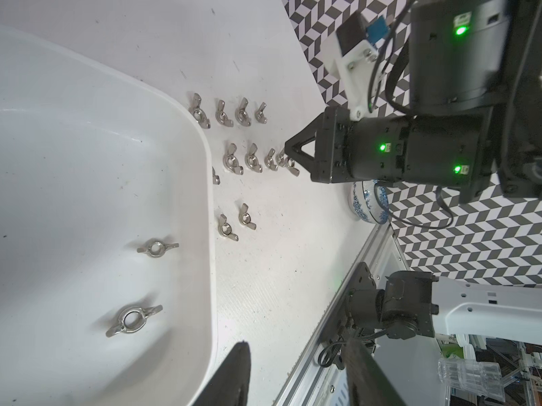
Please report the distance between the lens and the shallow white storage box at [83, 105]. Roughly 192 mm
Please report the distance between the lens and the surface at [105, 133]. Roughly 212 mm
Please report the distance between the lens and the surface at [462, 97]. Roughly 146 mm
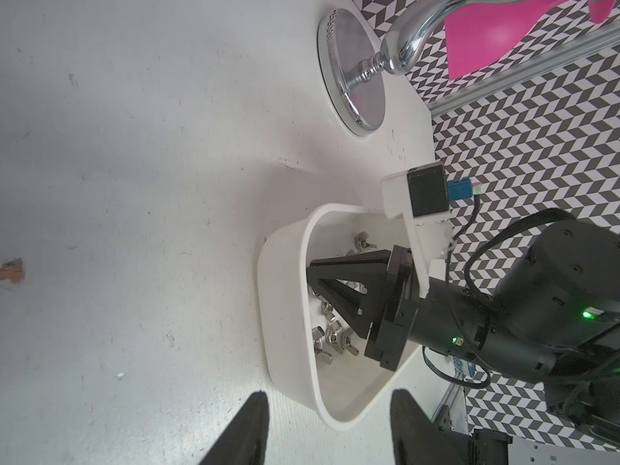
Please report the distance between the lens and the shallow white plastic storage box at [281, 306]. Roughly 186 mm
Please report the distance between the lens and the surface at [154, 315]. Roughly 160 mm
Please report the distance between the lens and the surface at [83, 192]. Roughly 142 mm
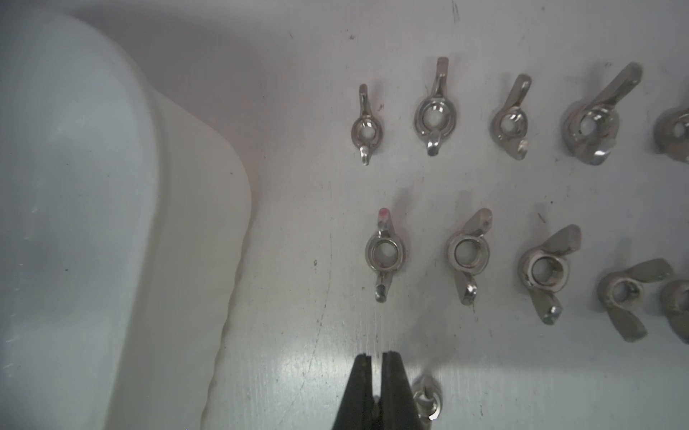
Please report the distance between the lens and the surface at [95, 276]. Roughly 138 mm
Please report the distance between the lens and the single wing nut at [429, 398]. Roughly 118 mm
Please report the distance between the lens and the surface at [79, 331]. Roughly 134 mm
